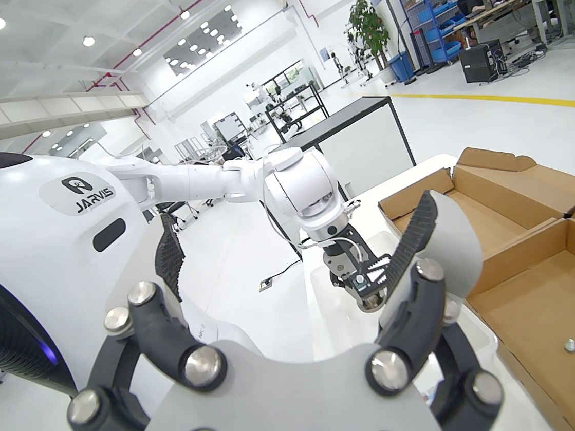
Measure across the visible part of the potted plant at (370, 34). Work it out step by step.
True span ≈ 45.8 cm
Endpoints: (362, 40), (384, 25)
Span in the image = √((384 − 362)² + (40 − 25)²) = 27 px
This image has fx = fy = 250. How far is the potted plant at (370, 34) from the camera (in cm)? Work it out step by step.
Distance from the camera = focal length × true span / span in the image = 250 × 45.8 / 27 = 424.1 cm
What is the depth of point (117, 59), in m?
5.625
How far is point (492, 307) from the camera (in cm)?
38.3
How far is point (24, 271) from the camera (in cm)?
24.8
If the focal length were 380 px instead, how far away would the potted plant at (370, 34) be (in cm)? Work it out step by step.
Distance from the camera = focal length × true span / span in the image = 380 × 45.8 / 27 = 644.6 cm
